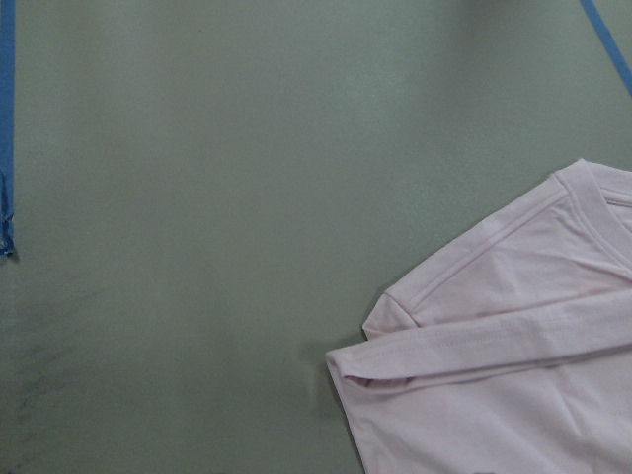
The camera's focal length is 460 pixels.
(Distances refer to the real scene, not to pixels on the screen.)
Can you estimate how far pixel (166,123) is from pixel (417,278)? 17.3 cm
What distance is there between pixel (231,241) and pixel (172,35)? 15.1 cm
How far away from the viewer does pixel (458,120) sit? 28.8 cm
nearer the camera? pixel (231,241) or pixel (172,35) Pixel (231,241)
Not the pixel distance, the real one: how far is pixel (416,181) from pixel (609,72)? 16.4 cm
